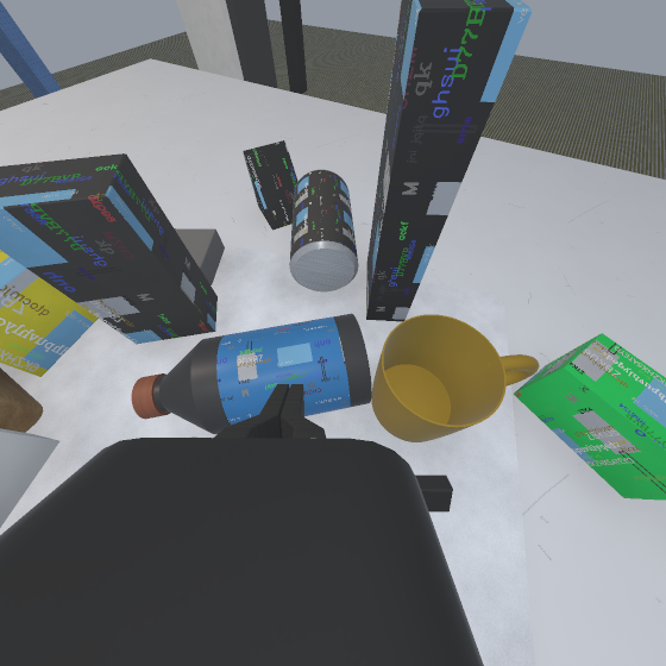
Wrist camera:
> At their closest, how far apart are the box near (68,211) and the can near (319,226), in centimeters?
8.2
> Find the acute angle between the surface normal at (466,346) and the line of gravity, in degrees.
89
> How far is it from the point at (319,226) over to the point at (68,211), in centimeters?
16.2
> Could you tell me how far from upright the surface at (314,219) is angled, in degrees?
78
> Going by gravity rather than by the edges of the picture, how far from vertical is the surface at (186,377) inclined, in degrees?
56
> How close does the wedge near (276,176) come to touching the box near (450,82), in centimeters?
11.2
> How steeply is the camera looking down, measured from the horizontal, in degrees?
60
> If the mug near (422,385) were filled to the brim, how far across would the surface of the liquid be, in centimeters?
6.8
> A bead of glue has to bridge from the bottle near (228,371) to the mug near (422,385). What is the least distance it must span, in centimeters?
0.4
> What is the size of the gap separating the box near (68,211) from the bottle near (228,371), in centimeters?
3.9
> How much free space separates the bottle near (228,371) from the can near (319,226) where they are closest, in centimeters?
5.8
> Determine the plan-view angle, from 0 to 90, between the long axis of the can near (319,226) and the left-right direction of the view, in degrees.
87
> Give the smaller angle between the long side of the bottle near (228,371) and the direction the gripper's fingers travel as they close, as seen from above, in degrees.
11
